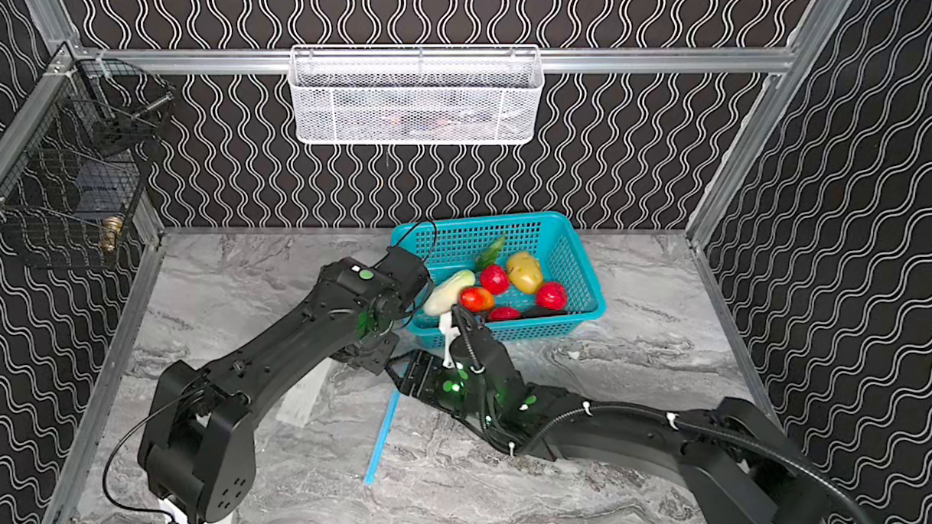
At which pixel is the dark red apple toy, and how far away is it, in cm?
(495, 280), 107.9 cm
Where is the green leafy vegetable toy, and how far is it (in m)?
(488, 258), 1.116 m
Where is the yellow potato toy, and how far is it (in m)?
(523, 271), 1.103 m
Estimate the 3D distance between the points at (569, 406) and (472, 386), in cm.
11.9
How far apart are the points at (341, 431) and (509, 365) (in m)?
0.373
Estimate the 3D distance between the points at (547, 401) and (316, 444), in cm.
42.7
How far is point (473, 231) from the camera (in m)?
1.115
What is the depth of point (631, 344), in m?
1.054
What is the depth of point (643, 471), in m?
0.550
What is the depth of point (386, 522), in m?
0.855
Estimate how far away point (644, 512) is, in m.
0.866
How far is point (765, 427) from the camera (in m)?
0.493
